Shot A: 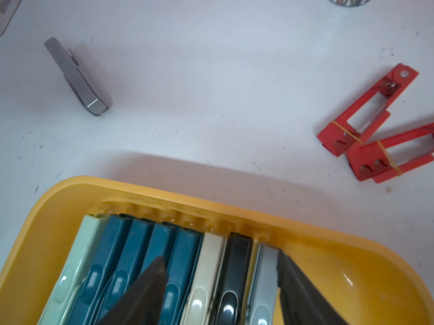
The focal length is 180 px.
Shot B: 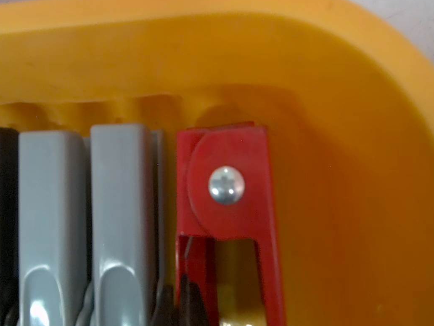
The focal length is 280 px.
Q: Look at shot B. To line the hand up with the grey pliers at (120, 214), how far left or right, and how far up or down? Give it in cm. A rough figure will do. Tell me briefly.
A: Correction is 3 centimeters left and 1 centimeter up.
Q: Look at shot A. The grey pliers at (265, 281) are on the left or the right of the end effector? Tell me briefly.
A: Right!
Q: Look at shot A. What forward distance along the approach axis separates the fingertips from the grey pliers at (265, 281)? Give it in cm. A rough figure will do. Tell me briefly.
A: About 5 centimeters along the axis.
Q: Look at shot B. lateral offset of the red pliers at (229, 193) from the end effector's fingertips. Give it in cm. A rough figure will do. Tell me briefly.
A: Approximately 1 centimeter right.
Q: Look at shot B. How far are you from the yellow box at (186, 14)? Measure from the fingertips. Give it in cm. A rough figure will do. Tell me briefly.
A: About 8 centimeters straight-line.
